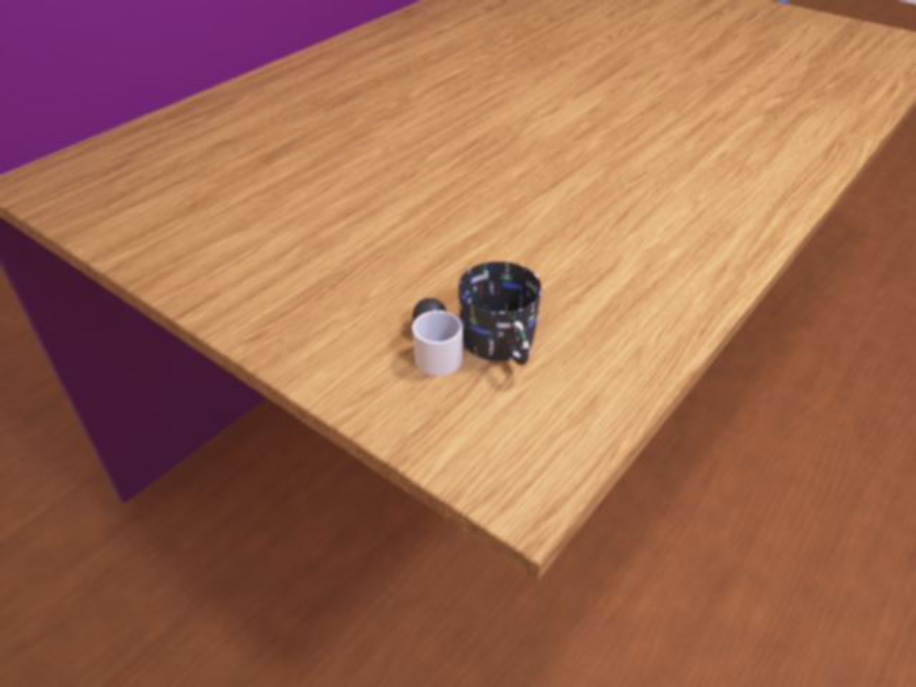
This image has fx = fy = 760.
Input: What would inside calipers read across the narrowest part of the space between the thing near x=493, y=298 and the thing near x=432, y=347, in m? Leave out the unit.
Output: 0.007
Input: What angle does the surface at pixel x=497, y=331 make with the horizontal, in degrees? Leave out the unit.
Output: 87
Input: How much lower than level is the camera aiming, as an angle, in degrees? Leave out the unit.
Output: 42
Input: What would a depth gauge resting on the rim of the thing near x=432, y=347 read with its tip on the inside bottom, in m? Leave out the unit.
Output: 0.045
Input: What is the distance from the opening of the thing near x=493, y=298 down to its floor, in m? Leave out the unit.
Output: 0.074
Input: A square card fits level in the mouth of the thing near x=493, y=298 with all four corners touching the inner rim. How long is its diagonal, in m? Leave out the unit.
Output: 0.096
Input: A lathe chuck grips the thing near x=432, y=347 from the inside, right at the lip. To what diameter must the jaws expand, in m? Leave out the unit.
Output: 0.052
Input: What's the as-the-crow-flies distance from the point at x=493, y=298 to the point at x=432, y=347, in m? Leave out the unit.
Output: 0.136
